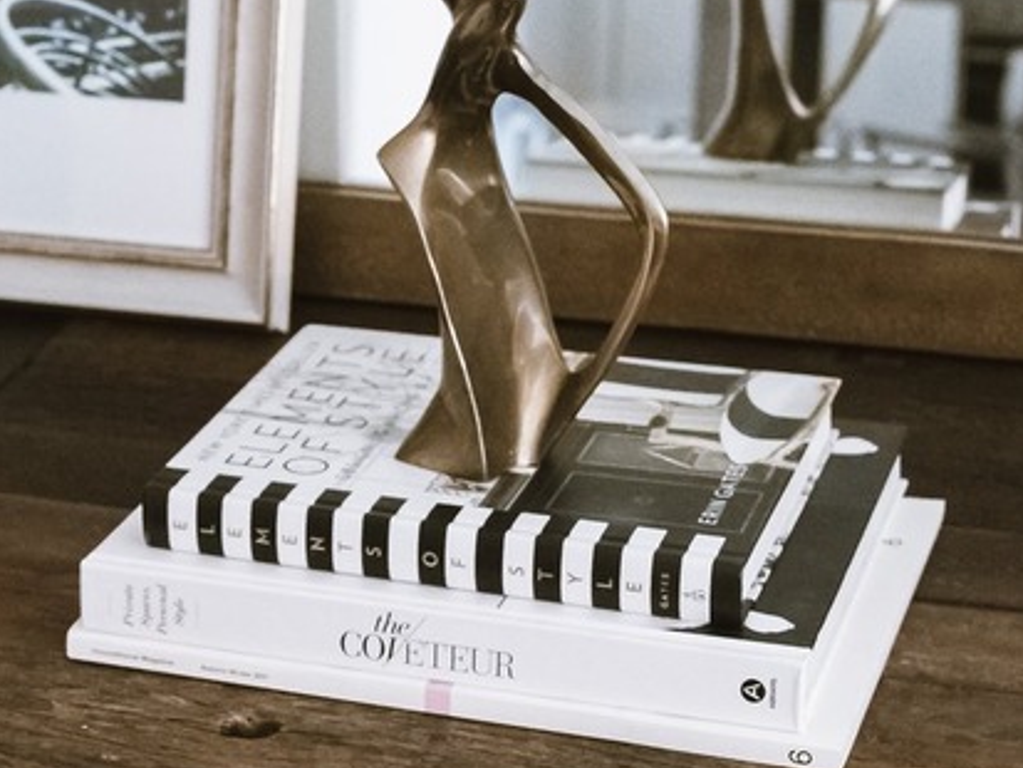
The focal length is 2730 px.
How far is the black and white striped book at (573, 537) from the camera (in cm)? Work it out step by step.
Edge pixels: (183, 445), (801, 515)
True span ~ 22.8 cm
Span in pixels = sqrt((801 - 183)**2 + (515 - 445)**2) = 622 px
Distance = focal length * true span / span in pixels = 2730 * 22.8 / 622 = 100.1 cm
